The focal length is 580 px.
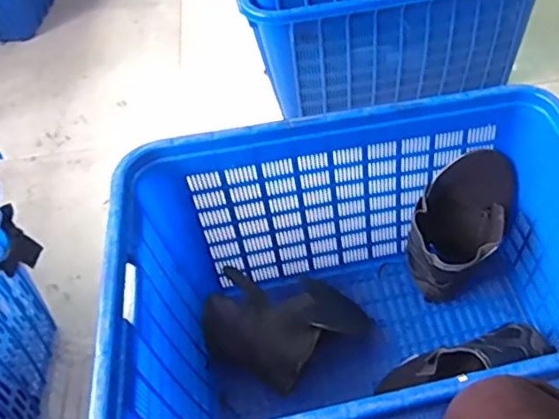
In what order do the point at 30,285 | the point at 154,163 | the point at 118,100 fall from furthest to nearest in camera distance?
the point at 118,100 → the point at 30,285 → the point at 154,163

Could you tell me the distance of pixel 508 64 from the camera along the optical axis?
4.648ft

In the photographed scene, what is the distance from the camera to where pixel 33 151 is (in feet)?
5.241

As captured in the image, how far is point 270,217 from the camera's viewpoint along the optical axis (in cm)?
109.7

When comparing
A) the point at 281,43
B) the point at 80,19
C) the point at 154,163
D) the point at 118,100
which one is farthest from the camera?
the point at 80,19

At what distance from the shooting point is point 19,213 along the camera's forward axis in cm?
145.5

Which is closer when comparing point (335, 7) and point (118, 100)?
point (335, 7)

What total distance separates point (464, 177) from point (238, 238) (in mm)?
447

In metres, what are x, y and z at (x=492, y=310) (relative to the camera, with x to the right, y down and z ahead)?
(0.425, 0.200, 1.102)

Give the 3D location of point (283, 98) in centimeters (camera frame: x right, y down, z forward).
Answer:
(2.1, -27.0, 141.1)

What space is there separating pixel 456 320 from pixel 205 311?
47.5cm

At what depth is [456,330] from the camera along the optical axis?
3.578 feet

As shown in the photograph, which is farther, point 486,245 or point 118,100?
point 118,100

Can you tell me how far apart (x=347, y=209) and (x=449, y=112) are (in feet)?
0.892

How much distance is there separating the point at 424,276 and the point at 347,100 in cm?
52.7

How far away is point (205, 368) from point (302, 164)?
396 millimetres

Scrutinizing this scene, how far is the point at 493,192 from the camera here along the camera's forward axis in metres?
1.068

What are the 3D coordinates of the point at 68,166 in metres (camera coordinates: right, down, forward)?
(-0.504, -0.112, 1.545)

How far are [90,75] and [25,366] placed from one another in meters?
1.004

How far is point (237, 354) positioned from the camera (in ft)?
3.433

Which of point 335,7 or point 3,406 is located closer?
point 3,406

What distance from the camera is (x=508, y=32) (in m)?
1.335

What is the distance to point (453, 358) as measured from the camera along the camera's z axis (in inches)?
35.44
